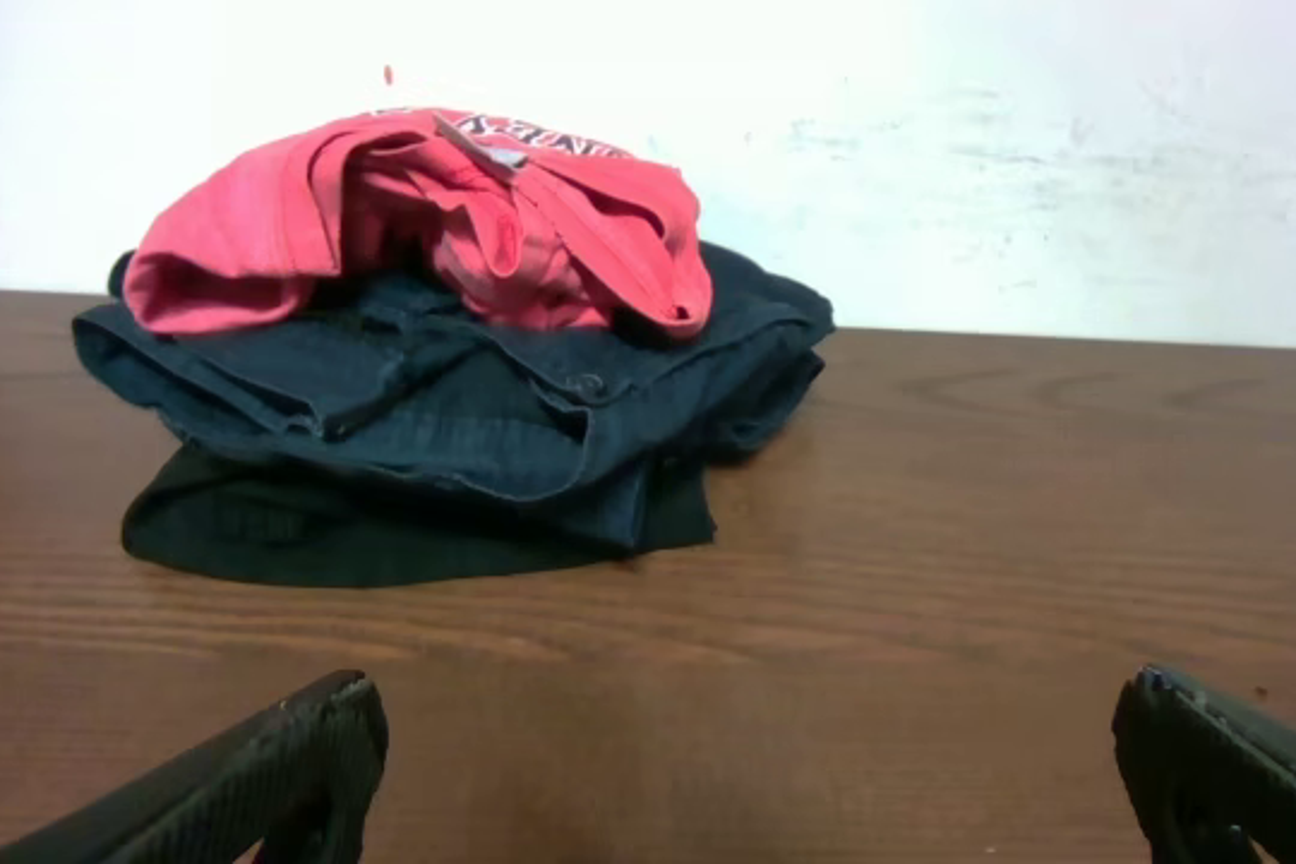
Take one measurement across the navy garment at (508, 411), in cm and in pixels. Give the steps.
Real size: about 30.2 cm
Edge pixels: (189, 440), (810, 384)
Apparent size = sqrt((810 - 189)^2 + (440 - 384)^2) = 624 px
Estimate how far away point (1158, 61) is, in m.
0.538
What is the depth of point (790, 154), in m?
0.556
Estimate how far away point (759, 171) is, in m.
0.561
